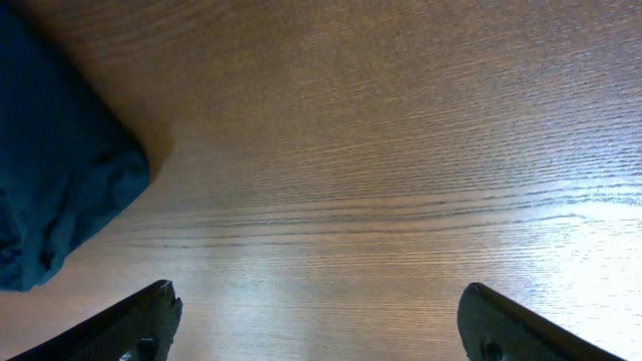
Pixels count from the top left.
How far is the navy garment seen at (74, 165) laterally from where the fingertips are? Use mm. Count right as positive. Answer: -195
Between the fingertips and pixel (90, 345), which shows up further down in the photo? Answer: pixel (90, 345)
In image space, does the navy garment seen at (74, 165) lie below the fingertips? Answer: no
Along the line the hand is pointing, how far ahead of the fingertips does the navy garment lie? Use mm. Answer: 165
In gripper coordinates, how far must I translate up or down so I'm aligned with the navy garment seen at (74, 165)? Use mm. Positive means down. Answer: 26
